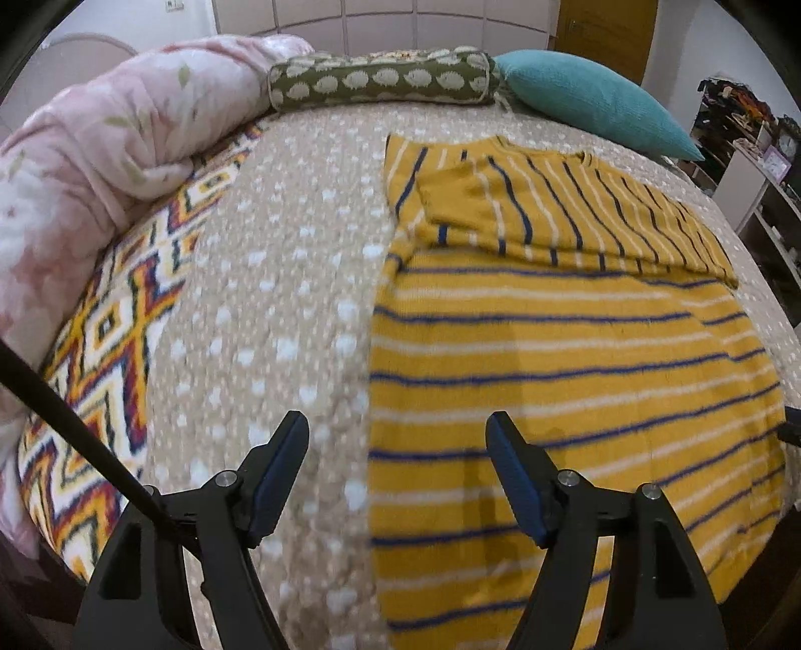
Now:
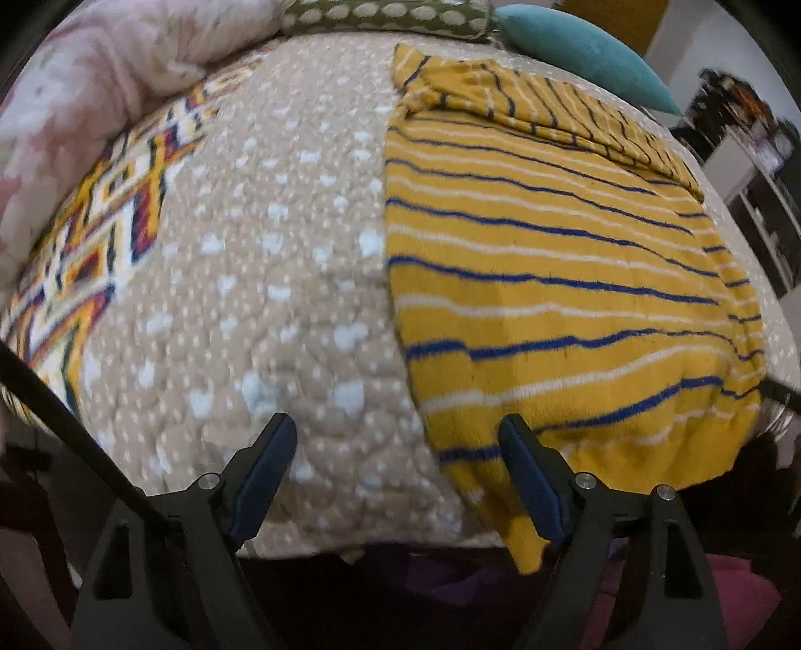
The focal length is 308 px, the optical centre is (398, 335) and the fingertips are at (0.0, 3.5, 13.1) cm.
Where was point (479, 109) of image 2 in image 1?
[487, 243]
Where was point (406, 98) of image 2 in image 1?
[397, 238]
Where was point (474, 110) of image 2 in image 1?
[481, 245]
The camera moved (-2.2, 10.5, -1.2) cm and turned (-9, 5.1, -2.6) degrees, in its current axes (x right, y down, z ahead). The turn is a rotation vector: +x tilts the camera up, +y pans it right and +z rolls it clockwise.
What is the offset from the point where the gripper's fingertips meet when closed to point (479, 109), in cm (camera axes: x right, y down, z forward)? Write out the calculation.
Same point in image 1: (487, 243)
Lens distortion: too large to triangulate
Estimated depth: about 21.3 cm
Right of the camera: about 7.2 cm
Down from the camera: about -20.1 cm
Offset = (right, down, depth) - fingertips = (7.2, -20.1, 21.3) - (0.0, 3.5, 13.1) = (7.2, -23.6, 8.2) cm
Between the fingers? no
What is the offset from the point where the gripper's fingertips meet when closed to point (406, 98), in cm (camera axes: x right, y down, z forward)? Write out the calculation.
Same point in image 1: (397, 238)
Lens distortion: too large to triangulate
Estimated depth: about 21.2 cm
Right of the camera: about 0.7 cm
Down from the camera: about -20.9 cm
Offset = (right, down, depth) - fingertips = (0.7, -20.9, 21.2) - (0.0, 3.5, 13.1) = (0.7, -24.4, 8.1) cm
Between the fingers? no
